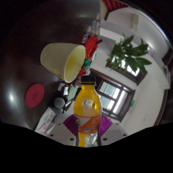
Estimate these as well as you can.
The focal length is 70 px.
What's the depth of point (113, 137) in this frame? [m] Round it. 0.06 m
